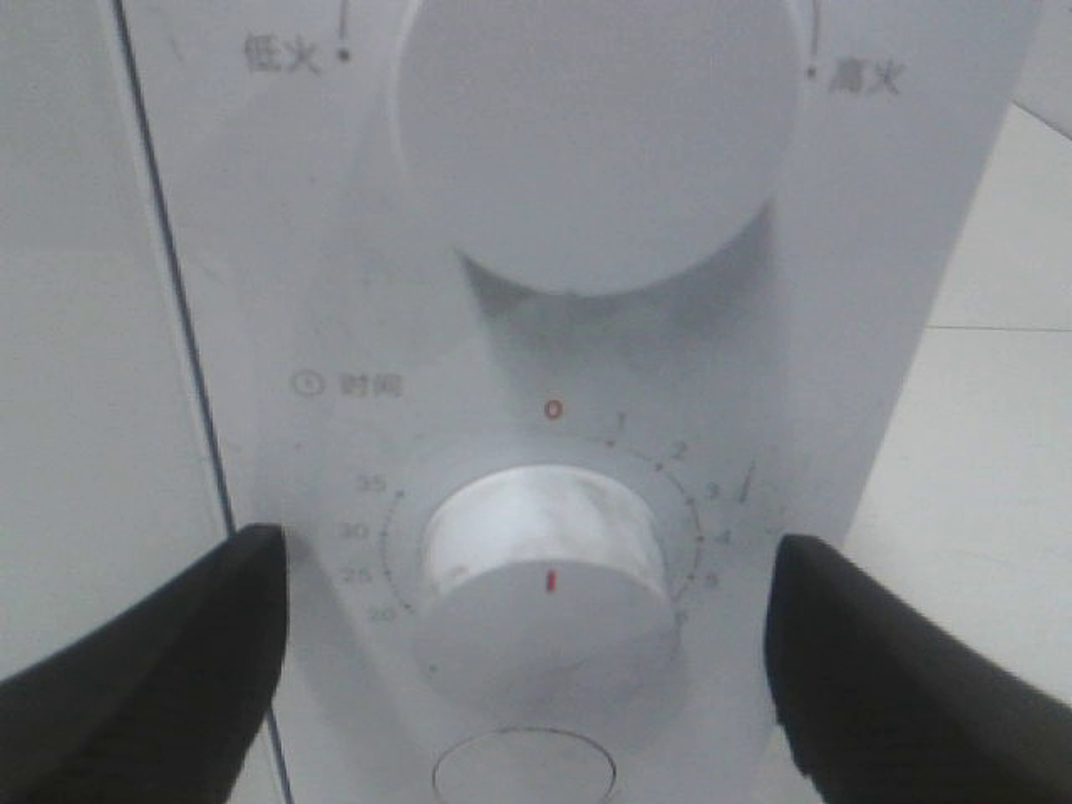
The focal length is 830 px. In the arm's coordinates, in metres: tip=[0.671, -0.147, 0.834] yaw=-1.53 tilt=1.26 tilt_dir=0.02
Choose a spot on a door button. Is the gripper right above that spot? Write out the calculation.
Door button: pixel (523, 776)
Where the gripper would land: (537, 588)
Offset right in the picture ≈ 0.002 m
Offset up in the picture ≈ 0.003 m
Picture right, in the arm's axes = (cos(yaw), sin(yaw)) = (cos(-1.53), sin(-1.53)) = (0.041, -0.999)
Picture up, in the arm's axes = (-sin(yaw), cos(yaw)) = (0.999, 0.041)
Move = offset right × picture right + offset up × picture up = 0.002 × (0.041, -0.999) + 0.003 × (0.999, 0.041) = (0.003, -0.002) m
Goal = tip + move = (0.671, -0.147) + (0.003, -0.002) = (0.674, -0.149) m
Length of the move = √(0.003² + (-0.002)²) = 0.004 m
Lined up (within 0.02 m)? 0.004 < 0.02, so yes
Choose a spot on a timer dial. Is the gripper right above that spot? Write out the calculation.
Timer dial: pixel (536, 578)
Where the gripper would land: (537, 588)
Offset right in the picture ≈ -0.001 m
Offset up in the picture ≈ -0.007 m
Picture right, in the arm's axes = (cos(yaw), sin(yaw)) = (cos(-1.53), sin(-1.53)) = (0.041, -0.999)
Picture up, in the arm's axes = (-sin(yaw), cos(yaw)) = (0.999, 0.041)
Move = offset right × picture right + offset up × picture up = -0.001 × (0.041, -0.999) + (-0.007) × (0.999, 0.041) = (-0.007, 0.001) m
Goal = tip + move = (0.671, -0.147) + (-0.007, 0.001) = (0.664, -0.146) m
Length of the move = √((-0.007)² + 0.001²) = 0.007 m
Lined up (within 0.02 m)? 0.007 < 0.02, so yes
